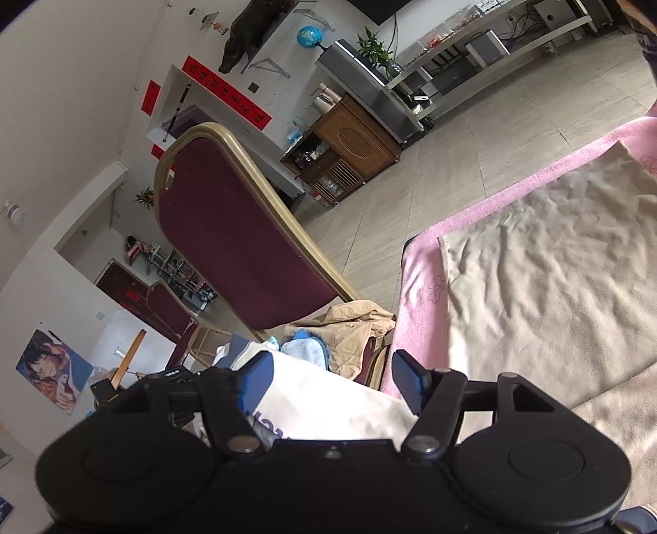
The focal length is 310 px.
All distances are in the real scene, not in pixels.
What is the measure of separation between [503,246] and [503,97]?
176.5 cm

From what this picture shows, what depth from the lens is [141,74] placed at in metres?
2.254

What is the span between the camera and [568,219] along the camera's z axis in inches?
13.50

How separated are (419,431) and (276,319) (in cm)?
64.6

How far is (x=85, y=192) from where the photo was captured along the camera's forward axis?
9.667 ft

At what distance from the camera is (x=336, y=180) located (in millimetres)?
2487

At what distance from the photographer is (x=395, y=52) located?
5.788 ft

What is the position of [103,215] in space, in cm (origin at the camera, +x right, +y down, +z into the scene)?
(-387.4, -114.4, 396.5)

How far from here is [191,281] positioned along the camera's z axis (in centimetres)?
470.6

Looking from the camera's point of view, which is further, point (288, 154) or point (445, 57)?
point (288, 154)

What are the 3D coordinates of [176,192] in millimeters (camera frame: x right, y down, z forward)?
(-344, -200, 583)

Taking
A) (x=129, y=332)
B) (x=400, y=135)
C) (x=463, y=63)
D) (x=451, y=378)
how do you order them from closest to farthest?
(x=451, y=378) < (x=463, y=63) < (x=400, y=135) < (x=129, y=332)

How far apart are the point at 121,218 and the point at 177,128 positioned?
2290mm

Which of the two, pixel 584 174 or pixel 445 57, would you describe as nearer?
pixel 584 174

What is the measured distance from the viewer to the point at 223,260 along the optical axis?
0.648 metres

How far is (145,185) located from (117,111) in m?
1.292

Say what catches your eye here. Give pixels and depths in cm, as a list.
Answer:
- chair (242, 242): 58.2 cm
- wooden cabinet (348, 147): 219.6 cm
- pink towel (423, 284): 53.7 cm

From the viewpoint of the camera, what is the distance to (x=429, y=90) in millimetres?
1866
